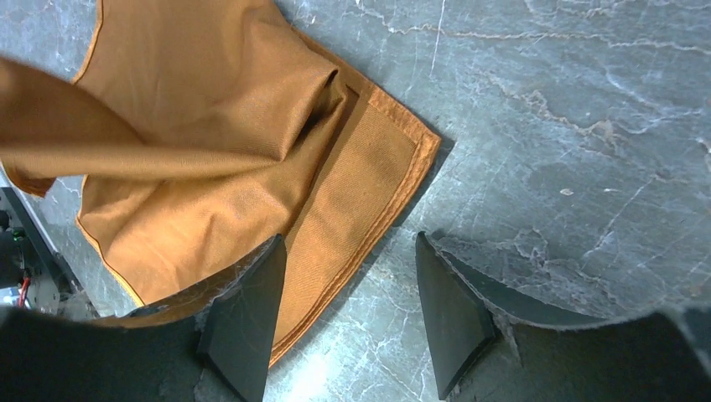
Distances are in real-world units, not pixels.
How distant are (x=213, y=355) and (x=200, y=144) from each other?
16.9cm

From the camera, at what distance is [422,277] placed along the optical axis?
0.135 meters

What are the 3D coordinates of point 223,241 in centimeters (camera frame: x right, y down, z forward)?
(-7.5, 2.3, 20.7)

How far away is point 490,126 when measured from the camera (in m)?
0.136

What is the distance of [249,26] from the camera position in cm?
18.4

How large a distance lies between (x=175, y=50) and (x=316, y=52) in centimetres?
11.7

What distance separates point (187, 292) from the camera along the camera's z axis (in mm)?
89

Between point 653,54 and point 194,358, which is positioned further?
point 653,54

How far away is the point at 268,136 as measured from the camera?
17.8 centimetres

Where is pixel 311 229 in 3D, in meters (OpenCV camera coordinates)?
(-0.021, 0.014, 0.183)

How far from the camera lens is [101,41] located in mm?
296

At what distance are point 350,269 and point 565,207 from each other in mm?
94

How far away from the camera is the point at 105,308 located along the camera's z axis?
32.7 cm

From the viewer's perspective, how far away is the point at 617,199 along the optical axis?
0.116m

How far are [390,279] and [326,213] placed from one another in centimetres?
4.4

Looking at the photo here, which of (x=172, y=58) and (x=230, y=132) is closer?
(x=230, y=132)

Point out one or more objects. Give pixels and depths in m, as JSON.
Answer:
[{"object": "napkin", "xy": [210, 126], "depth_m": 0.210}]

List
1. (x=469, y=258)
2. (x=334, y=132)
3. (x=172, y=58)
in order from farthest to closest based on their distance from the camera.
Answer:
(x=172, y=58) → (x=334, y=132) → (x=469, y=258)
